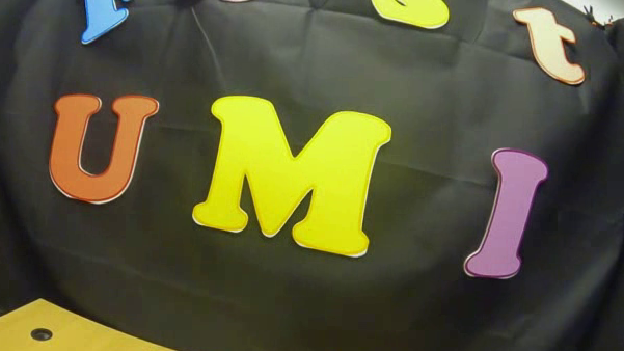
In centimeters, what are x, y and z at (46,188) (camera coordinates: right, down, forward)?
(-67.7, 0.7, 65.8)

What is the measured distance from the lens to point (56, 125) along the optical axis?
0.675 meters

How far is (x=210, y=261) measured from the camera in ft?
2.165

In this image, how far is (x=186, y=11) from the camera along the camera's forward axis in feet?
2.375

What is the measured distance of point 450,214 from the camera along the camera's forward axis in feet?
2.154

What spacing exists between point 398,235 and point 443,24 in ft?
2.019

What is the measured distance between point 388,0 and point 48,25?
95.6cm

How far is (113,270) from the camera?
2.142ft

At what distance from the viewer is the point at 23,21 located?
0.619 meters

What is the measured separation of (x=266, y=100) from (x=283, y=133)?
0.093 m

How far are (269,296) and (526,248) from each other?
2.014 ft

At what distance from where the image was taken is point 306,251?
65.7 cm

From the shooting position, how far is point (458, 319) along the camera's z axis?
64.3cm

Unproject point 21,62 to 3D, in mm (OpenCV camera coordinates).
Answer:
(-803, -441, 645)

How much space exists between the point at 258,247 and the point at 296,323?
0.210 meters

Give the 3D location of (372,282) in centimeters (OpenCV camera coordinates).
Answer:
(13.2, 24.5, 64.9)

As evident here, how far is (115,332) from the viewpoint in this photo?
0.628 m

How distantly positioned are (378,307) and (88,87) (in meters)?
0.917
